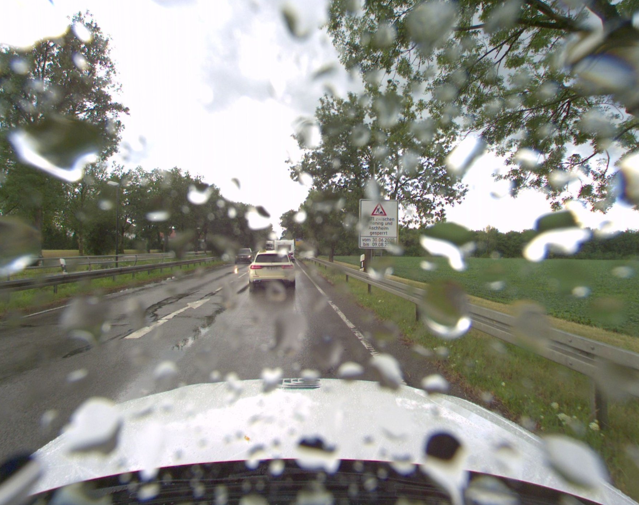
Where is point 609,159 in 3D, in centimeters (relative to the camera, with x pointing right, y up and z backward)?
(725, 232, -955)

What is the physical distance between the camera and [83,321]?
22.8 feet

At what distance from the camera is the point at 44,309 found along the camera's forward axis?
8.89 meters

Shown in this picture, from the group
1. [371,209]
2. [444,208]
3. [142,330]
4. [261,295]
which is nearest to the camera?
[142,330]

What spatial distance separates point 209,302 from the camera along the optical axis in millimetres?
9838

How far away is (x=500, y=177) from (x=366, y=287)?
17.5ft

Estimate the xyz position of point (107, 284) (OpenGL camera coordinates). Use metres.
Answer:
(-8.97, -1.32, -13.94)

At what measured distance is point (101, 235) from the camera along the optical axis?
153 ft

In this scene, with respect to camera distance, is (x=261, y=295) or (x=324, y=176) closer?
(x=261, y=295)

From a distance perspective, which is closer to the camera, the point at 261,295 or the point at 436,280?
the point at 261,295

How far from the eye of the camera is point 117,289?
1293 cm

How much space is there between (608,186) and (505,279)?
2516 centimetres

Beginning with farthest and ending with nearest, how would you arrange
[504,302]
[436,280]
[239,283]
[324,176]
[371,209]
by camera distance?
[436,280]
[324,176]
[504,302]
[371,209]
[239,283]

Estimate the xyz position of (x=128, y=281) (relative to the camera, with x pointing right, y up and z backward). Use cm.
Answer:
(-861, -131, -1492)

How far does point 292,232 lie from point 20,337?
243 feet

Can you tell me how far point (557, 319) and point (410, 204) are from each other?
1016cm

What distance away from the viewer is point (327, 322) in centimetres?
734

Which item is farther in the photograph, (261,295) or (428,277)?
(428,277)

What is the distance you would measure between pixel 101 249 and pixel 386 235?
1729 inches

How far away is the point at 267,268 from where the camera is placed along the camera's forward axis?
12915 millimetres

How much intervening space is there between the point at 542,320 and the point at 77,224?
45.2 m

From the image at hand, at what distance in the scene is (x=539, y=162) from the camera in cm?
1183

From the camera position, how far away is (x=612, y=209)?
1004cm
